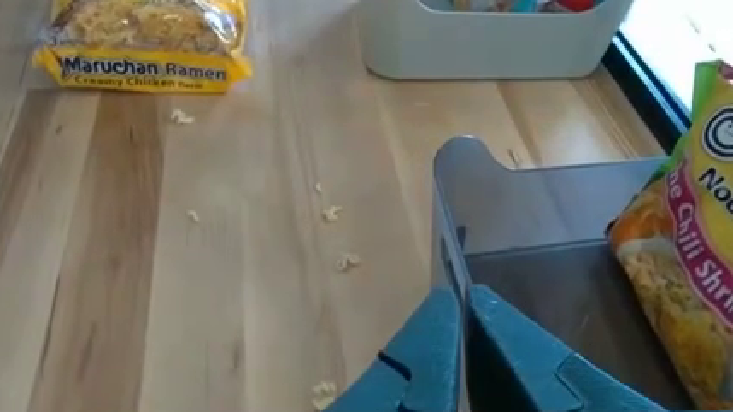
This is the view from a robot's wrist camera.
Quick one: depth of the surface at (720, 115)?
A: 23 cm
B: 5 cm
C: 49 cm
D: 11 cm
A
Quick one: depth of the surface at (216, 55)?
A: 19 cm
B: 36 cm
B
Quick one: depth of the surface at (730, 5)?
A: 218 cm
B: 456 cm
A
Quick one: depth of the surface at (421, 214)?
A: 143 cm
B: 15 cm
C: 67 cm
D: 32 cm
D
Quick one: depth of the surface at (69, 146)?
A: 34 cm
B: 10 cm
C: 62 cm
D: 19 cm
A
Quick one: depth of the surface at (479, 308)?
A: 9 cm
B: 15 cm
A
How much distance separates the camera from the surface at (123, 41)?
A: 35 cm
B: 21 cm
A
